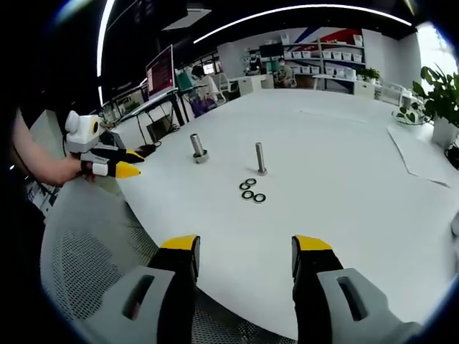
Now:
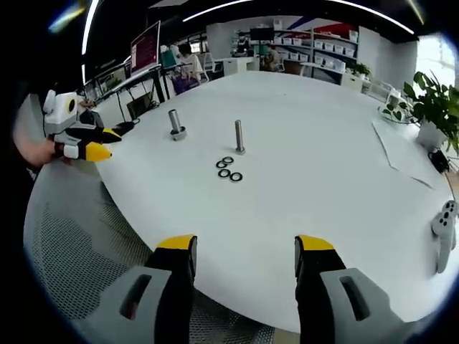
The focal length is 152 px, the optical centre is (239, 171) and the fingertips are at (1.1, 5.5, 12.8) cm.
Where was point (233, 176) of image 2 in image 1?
[257, 197]
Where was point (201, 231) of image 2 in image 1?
[220, 245]
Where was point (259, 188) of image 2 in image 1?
[281, 207]
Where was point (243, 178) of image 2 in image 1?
[266, 199]
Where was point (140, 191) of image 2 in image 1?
[164, 211]
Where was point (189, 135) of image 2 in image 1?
[211, 158]
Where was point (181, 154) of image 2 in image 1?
[203, 177]
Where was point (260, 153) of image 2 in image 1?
[282, 172]
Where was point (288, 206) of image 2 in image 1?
[310, 223]
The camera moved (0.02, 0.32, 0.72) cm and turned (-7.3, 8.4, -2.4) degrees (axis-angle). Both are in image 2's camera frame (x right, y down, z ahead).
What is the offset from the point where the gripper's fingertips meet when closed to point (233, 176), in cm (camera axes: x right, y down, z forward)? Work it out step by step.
Same point in image 1: (257, 197)
Lens distortion: small
With the camera's turn undone = (257, 197) rotated by (7.3, -8.4, 2.4) degrees = (234, 178)
Disparity in y = 178 − 176 = 2 px, too small to triangulate
Depth by eye ≈ 22.8 cm
Right of the camera = (x − centre x) × depth / focal length = (233 − 239) × 22.8 / 152 = -0.9 cm
Down from the camera = (y − centre y) × depth / focal length = (176 − 171) × 22.8 / 152 = 0.8 cm
From the fingertips = (right, down, depth) − fingertips = (-0.9, 0.8, 22.8) − (1.1, 5.5, 12.8) = (-2.0, -4.7, 10.0) cm
Between the fingers? no
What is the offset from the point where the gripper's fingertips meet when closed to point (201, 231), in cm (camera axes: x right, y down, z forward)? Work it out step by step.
Same point in image 1: (220, 245)
Lens distortion: small
With the camera's turn undone = (220, 245) rotated by (7.3, -8.4, 2.4) degrees = (196, 223)
Disparity in y = 223 − 231 = -8 px, too small to triangulate
Depth by eye ≈ 16.8 cm
Right of the camera ≈ -4.4 cm
Down from the camera ≈ 7.1 cm
From the fingertips = (right, down, depth) − fingertips = (-4.4, 7.1, 16.8) − (1.1, 5.5, 12.8) = (-5.5, 1.6, 4.0) cm
Between the fingers? no
